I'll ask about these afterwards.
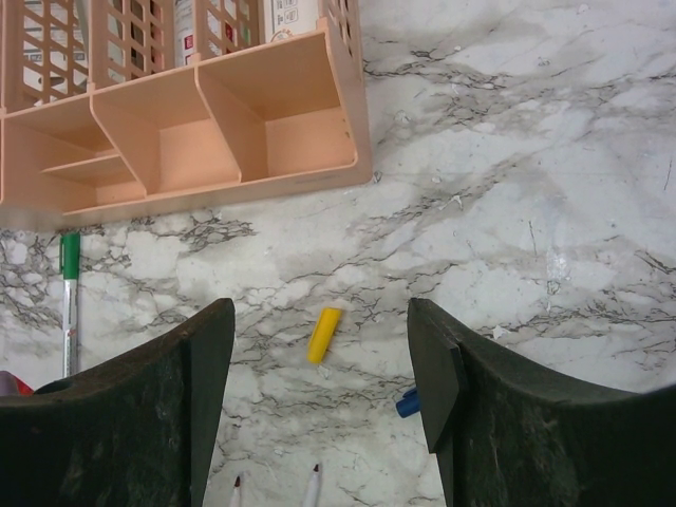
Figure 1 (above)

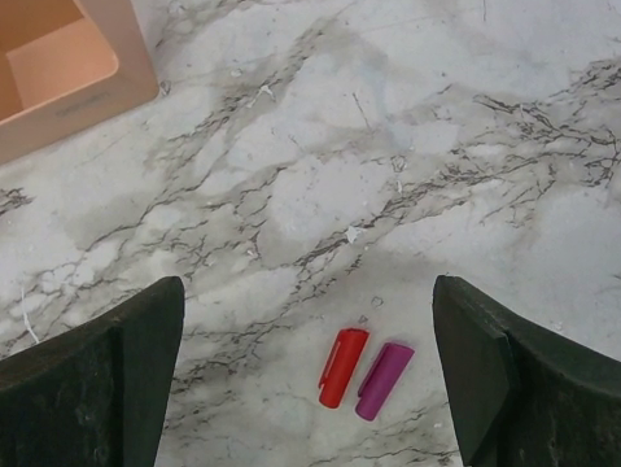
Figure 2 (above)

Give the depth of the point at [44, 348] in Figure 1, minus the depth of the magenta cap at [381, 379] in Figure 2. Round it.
12 cm
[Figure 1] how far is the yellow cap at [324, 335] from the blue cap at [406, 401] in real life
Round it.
7 cm
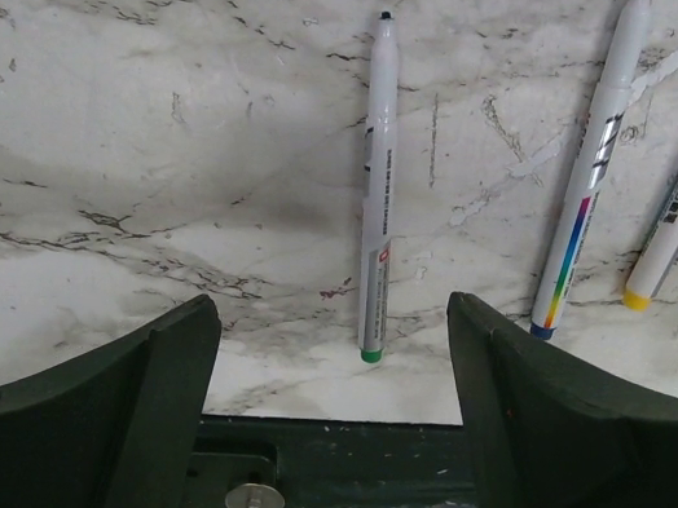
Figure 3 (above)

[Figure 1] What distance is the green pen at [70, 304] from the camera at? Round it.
36 cm
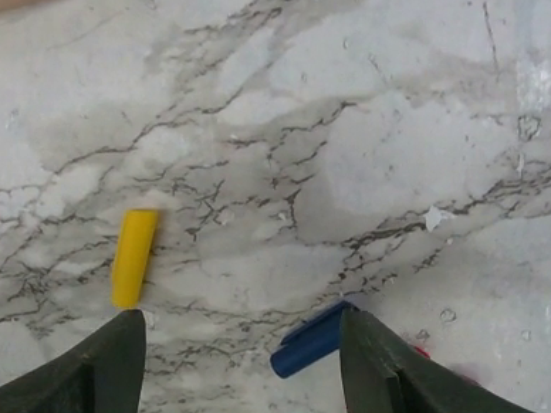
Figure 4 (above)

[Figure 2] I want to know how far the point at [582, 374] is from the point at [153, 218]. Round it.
25 cm
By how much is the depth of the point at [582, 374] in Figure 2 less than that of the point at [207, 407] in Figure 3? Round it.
16 cm
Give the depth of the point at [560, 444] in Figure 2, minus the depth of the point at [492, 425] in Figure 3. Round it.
-4 cm
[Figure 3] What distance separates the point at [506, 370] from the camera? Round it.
10 cm
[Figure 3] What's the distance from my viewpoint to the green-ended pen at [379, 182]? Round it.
16 cm
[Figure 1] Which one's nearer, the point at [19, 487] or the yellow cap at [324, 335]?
the point at [19, 487]
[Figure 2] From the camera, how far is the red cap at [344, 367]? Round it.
26 cm
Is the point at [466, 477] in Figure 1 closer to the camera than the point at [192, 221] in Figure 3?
yes
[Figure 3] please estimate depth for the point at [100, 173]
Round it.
17 cm
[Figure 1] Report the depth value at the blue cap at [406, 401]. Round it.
27 cm
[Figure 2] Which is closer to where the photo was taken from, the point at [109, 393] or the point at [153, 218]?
the point at [109, 393]
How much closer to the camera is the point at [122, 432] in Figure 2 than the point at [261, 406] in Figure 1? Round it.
20 cm
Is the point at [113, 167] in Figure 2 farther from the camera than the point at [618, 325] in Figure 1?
yes
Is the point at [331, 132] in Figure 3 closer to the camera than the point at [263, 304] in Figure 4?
yes
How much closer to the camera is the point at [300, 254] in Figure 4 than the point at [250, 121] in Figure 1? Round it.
9 cm
